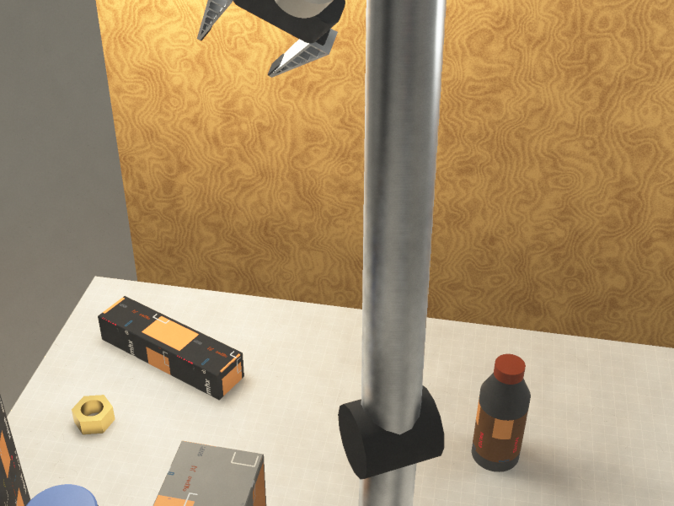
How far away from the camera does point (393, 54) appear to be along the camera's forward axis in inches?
21.83

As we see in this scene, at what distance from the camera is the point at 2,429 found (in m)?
0.840

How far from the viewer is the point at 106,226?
2.886m

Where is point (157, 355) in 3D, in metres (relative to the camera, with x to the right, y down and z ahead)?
(-0.209, 0.119, 1.081)

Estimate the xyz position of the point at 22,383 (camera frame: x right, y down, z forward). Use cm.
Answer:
(-79.0, 32.7, 233.9)

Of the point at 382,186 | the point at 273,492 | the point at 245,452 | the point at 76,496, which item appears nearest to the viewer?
the point at 382,186

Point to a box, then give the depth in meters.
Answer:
(172, 347), 1.069 meters

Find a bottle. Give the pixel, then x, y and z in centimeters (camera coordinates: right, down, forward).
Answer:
(501, 416), at (16.4, 16.2, 92.9)

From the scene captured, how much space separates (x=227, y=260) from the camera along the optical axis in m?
1.376

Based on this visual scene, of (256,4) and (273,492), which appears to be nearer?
(256,4)

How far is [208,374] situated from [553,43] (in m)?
0.553

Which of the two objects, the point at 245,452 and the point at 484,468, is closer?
the point at 245,452

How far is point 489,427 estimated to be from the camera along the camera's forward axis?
0.945 m

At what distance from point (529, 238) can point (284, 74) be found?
15.51 inches

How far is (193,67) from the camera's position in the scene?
47.09 inches

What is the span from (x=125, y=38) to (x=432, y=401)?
68.5 cm

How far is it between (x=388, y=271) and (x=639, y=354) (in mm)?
594

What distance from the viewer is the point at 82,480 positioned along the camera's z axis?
96.3 cm

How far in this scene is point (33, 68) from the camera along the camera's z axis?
12.329 feet
